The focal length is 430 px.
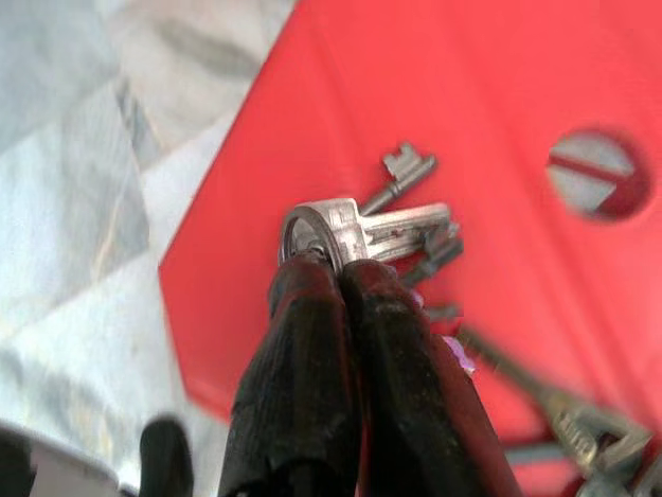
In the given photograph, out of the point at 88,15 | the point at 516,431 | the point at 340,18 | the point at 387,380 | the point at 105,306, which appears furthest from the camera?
the point at 88,15

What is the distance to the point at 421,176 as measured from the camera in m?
0.132

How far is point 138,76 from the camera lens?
75.2cm

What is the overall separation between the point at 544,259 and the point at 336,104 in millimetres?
85

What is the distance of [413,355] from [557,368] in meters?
0.074

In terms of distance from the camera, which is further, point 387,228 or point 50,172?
point 50,172

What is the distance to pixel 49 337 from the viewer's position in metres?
0.692

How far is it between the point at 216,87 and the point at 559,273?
70.0 cm

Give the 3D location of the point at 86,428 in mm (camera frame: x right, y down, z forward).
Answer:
(-371, 272, 645)

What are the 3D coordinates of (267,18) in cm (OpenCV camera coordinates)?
(-10.7, -38.7, 71.3)

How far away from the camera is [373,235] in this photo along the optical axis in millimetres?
125

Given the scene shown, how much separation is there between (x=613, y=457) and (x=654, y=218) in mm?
62

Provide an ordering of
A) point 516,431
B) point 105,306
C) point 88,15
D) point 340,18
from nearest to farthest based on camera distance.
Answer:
point 516,431 → point 340,18 → point 105,306 → point 88,15

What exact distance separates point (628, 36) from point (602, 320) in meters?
0.084

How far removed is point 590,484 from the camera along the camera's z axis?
0.108 metres

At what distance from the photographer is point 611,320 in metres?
0.113

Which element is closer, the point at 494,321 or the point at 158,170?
the point at 494,321

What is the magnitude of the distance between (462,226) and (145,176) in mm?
686

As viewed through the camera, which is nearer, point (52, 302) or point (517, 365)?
point (517, 365)

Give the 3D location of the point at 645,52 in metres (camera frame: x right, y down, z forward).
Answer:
(0.091, -0.057, 0.124)

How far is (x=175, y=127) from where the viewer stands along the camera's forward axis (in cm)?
71.2

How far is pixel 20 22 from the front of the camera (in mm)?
843

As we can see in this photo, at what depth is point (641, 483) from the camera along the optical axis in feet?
0.340
